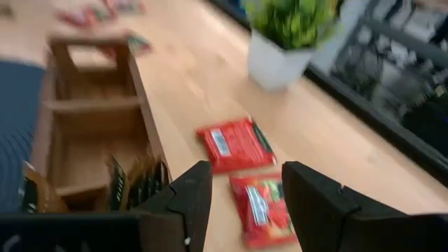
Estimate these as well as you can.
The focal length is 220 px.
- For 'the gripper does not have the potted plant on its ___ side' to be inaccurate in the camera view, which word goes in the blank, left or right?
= right
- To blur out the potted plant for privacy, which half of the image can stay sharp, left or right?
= left
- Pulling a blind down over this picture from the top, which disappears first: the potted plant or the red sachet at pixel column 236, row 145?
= the potted plant
